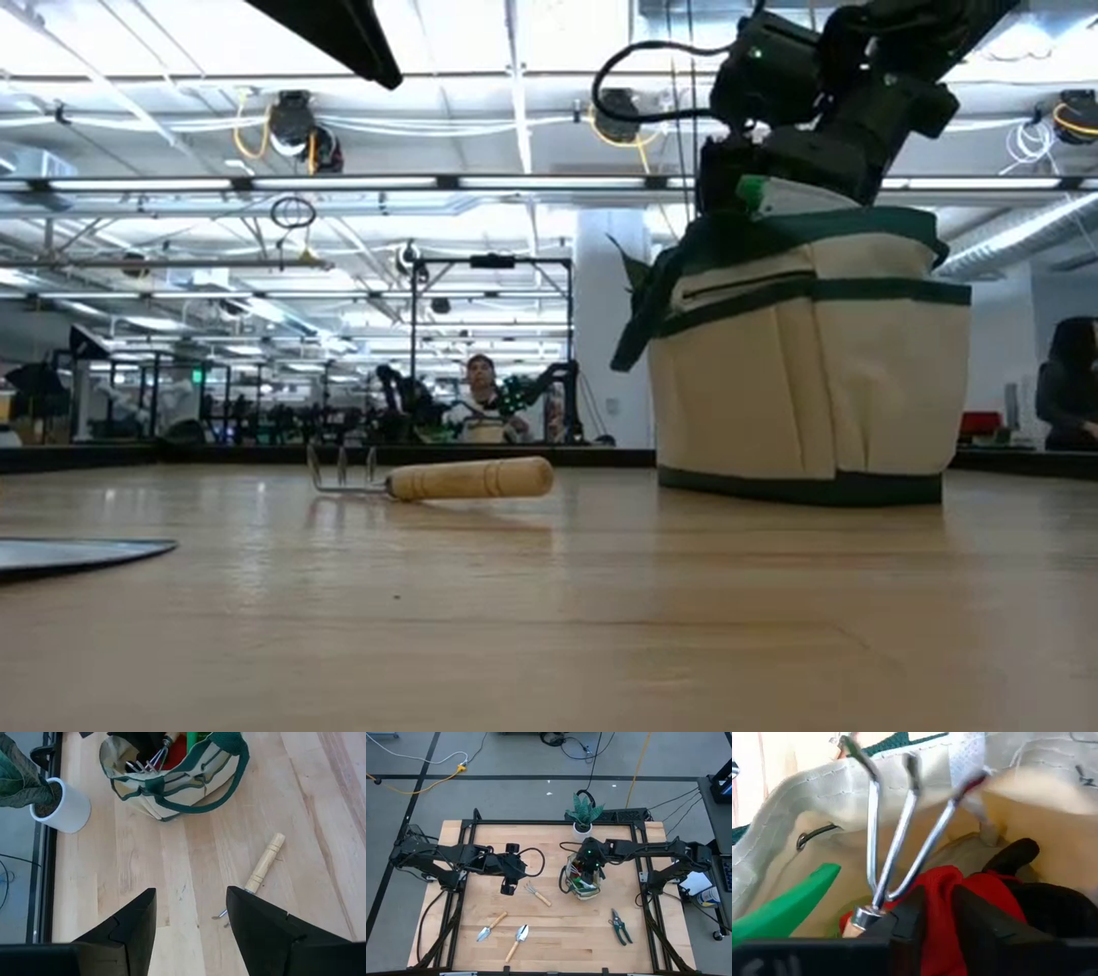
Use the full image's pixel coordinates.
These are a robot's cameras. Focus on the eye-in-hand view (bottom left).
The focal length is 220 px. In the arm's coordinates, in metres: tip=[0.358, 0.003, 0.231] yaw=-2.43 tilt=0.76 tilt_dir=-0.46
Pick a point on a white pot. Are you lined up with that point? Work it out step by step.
White pot: pixel (61, 803)
Where the gripper would land if lowered vertically: (233, 919)
Error right in the picture ≈ -0.285 m
Error up in the picture ≈ 0.214 m
Picture right, in the arm's axes = (cos(yaw), sin(yaw)) = (cos(-2.43), sin(-2.43)) = (-0.757, -0.653)
Picture up, in the arm's axes = (-sin(yaw), cos(yaw)) = (0.653, -0.757)
Move = error right * picture right + error up * picture up = -0.285 * (-0.757, -0.653) + 0.214 * (0.653, -0.757) = (0.355, 0.024) m
New position = tip + move = (0.358, 0.003) + (0.355, 0.024) = (0.713, 0.027) m
Distance to move = sqrt(0.355^2 + 0.024^2) = 0.356 m
Lined up (within 0.02 m)? 0.356 >= 0.02, so no
